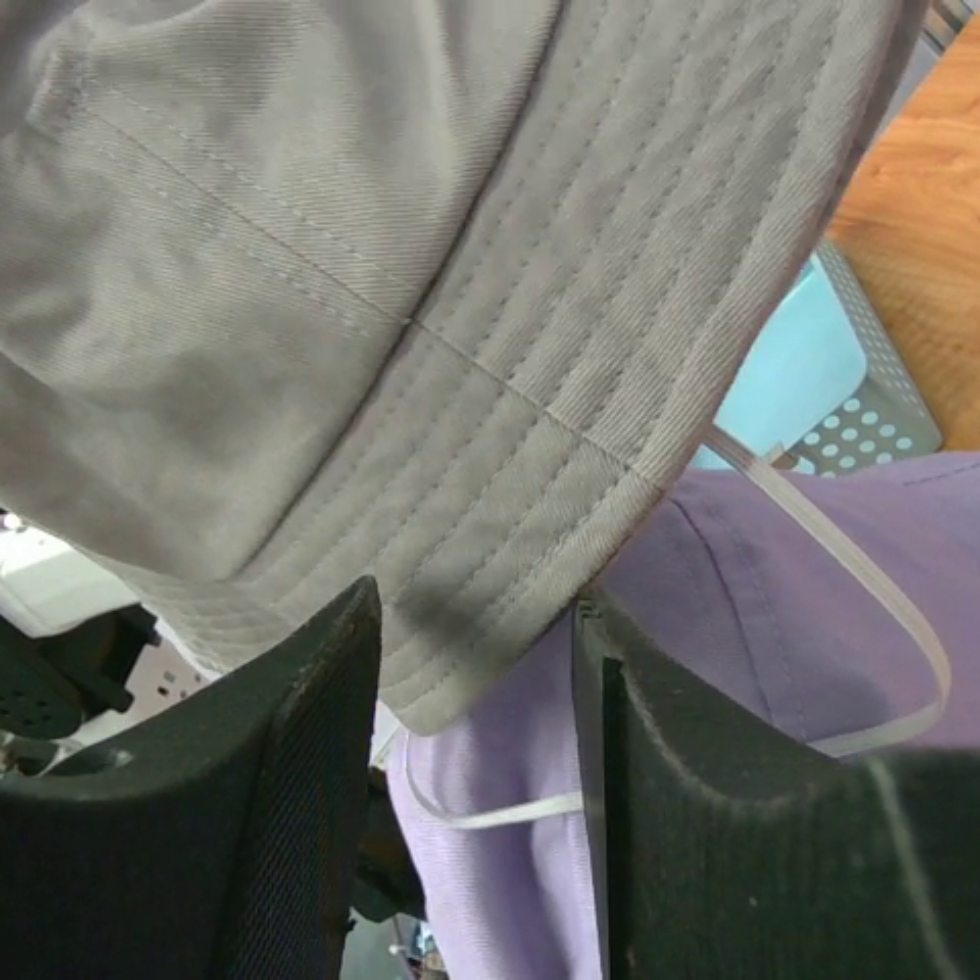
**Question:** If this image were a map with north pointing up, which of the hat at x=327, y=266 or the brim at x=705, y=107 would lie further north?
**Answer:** The brim

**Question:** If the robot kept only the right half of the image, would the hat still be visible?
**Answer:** No

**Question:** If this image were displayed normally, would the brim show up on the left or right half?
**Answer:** Right

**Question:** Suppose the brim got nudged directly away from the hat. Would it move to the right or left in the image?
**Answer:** Right

